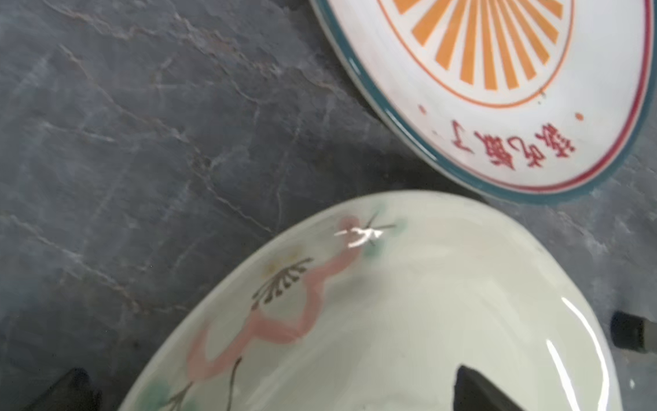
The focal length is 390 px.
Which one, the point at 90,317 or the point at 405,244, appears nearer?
the point at 90,317

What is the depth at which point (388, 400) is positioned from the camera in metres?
0.130

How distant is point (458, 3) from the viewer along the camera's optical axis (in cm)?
15.7

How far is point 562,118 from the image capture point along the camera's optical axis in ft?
0.588

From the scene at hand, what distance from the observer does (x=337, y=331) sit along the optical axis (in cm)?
12.0

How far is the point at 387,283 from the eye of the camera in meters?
0.127

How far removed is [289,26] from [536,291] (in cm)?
12.4

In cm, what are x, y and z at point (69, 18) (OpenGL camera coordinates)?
(-6.9, 4.6, -9.1)

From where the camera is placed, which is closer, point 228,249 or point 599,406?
point 228,249

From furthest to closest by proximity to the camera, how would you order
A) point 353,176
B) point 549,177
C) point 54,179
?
point 549,177 → point 353,176 → point 54,179

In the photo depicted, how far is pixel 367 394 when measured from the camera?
12.6cm

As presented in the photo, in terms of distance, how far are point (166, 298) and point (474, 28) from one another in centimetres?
14.9

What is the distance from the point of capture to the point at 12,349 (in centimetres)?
8.7

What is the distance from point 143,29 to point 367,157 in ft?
0.271

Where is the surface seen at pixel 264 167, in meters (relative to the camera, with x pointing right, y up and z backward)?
(-0.021, 0.011, -0.120)

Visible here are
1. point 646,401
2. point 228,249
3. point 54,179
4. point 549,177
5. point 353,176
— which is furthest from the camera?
point 646,401

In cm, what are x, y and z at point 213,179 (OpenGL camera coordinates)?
(-3.4, 0.7, -11.2)

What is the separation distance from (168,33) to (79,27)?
0.023 meters

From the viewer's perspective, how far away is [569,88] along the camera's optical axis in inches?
7.33

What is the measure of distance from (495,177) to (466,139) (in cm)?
1.6

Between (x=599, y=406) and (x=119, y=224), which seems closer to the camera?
(x=119, y=224)

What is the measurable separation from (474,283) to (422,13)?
0.306 feet

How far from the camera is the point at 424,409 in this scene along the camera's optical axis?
0.450ft
